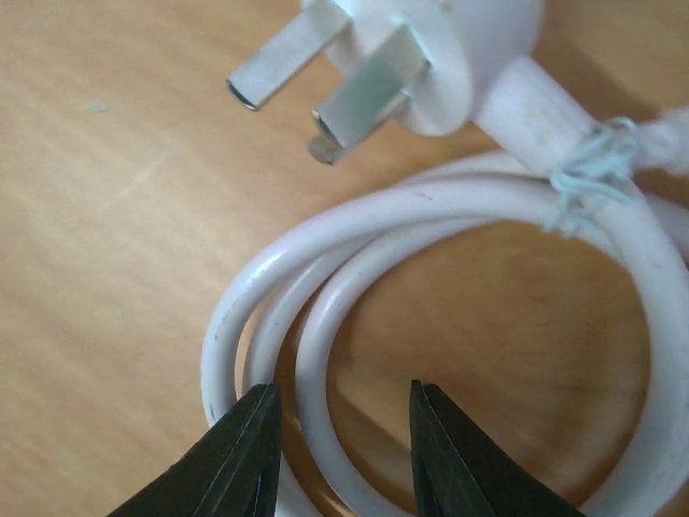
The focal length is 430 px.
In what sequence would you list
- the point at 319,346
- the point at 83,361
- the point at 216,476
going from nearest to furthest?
the point at 216,476, the point at 319,346, the point at 83,361

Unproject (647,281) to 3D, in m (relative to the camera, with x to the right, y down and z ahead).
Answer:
(0.053, 0.005, 0.073)

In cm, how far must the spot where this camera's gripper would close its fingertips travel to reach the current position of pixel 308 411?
0.9

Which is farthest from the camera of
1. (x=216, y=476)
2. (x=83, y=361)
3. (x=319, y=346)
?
(x=83, y=361)

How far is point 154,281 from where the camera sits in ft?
0.365

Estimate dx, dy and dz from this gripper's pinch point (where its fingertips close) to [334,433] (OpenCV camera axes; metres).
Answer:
(-0.002, 0.008, 0.005)

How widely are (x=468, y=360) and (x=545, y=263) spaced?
0.028 metres

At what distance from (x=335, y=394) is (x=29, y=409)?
96 millimetres

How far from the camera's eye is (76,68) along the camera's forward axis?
10.4 cm

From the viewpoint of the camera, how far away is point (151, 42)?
9.7cm

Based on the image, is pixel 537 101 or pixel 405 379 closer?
pixel 537 101

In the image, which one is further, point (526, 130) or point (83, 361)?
point (83, 361)

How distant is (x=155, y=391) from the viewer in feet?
0.379

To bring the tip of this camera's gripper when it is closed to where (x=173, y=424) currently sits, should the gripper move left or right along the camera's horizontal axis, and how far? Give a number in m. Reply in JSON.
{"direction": "left", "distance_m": 0.047}

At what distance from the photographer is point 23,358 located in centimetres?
12.3

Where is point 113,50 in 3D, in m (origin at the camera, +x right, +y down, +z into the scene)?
(-0.055, -0.050, 0.101)

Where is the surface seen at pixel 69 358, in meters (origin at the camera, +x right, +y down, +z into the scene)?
(-0.078, 0.029, 0.119)

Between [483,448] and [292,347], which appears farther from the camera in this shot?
[292,347]

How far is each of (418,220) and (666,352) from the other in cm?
5.1

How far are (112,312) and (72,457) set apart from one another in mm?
50

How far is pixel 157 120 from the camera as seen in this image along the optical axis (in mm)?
103

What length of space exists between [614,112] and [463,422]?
7.1 cm

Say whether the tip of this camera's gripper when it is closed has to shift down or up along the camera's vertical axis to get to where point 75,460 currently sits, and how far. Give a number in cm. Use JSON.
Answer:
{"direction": "down", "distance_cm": 2.8}

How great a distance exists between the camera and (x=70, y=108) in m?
0.107

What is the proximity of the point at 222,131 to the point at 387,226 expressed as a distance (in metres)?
0.047

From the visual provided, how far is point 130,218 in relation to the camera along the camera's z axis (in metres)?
0.109

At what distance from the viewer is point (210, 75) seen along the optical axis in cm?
9.7
